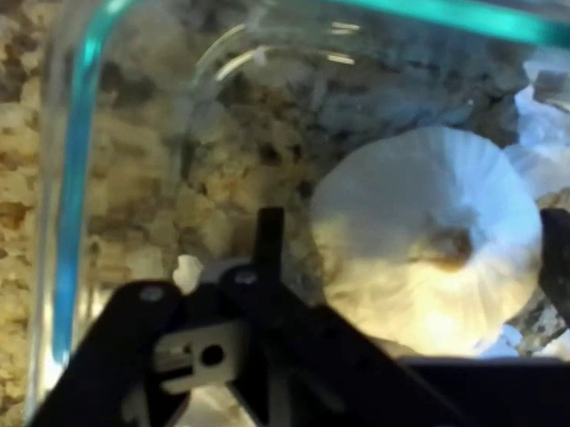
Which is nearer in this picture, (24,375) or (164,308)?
(164,308)

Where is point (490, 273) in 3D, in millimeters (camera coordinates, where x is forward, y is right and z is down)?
(137, 51, 15)

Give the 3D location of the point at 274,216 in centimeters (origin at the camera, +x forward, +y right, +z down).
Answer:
(15.1, -0.3, 0.1)

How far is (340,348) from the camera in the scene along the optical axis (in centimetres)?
9.1

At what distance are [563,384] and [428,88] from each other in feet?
0.301

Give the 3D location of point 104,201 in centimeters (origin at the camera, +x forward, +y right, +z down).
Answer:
(16.9, -5.3, -0.4)

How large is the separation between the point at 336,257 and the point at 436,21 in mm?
73

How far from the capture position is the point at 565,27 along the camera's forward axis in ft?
0.303

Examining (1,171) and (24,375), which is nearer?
(1,171)

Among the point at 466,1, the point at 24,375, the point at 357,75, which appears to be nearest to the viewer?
the point at 466,1

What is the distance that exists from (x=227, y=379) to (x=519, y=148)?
106 millimetres

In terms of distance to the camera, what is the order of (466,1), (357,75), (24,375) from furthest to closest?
1. (24,375)
2. (357,75)
3. (466,1)

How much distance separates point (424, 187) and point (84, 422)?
0.302ft

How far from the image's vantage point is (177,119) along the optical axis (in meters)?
0.159

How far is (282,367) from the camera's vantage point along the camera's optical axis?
96 mm

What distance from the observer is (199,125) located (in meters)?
0.160

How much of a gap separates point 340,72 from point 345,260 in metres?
0.053

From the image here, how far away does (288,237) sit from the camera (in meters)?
0.174

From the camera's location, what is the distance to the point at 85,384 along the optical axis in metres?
0.090

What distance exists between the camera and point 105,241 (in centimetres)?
17.4

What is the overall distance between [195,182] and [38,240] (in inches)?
2.00

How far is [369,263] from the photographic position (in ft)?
0.465

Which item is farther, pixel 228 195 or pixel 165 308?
pixel 228 195
